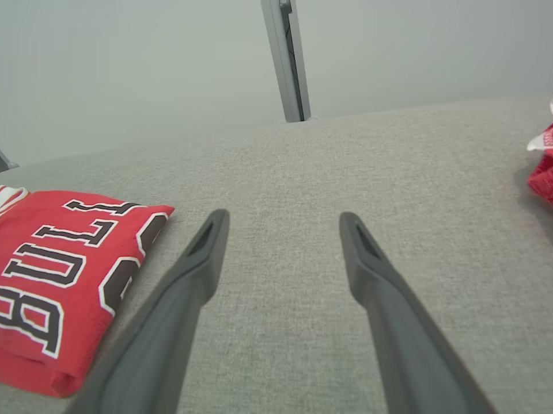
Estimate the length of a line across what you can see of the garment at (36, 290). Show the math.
Real size ≈ 14.9 cm
Edges: (16, 386), (57, 191)
Apparent size = sqrt((57 - 16)^2 + (386 - 191)^2) = 199 px
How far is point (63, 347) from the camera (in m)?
0.154
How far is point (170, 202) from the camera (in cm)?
28.3
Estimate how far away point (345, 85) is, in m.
0.635
